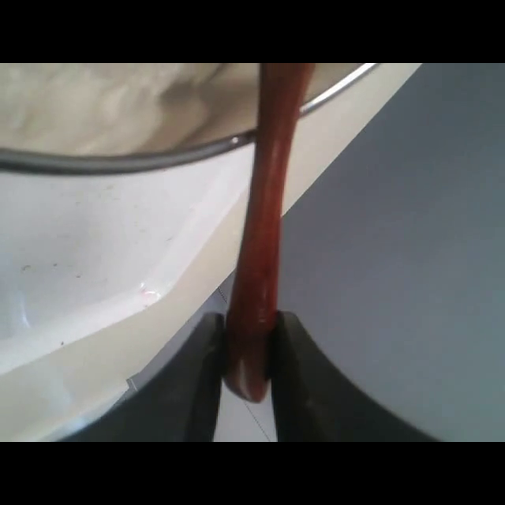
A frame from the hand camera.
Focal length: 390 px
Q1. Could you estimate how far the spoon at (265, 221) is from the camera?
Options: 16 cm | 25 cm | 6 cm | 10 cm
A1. 10 cm

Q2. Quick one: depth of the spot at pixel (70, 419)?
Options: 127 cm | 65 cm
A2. 65 cm

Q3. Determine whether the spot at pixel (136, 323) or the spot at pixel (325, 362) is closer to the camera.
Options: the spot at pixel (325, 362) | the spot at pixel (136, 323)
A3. the spot at pixel (325, 362)

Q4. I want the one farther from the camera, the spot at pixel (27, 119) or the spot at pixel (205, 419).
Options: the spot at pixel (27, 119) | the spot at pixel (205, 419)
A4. the spot at pixel (27, 119)

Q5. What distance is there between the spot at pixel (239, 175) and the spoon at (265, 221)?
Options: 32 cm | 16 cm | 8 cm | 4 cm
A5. 16 cm

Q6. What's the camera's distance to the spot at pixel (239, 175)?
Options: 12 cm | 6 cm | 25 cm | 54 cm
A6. 25 cm

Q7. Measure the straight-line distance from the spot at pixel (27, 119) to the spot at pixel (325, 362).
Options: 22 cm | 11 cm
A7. 11 cm

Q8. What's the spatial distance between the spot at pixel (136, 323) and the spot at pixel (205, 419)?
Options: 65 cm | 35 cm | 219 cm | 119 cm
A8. 35 cm

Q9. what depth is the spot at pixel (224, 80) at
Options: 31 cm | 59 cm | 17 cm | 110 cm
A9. 17 cm

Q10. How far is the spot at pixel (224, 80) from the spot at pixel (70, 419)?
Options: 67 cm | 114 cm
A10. 67 cm

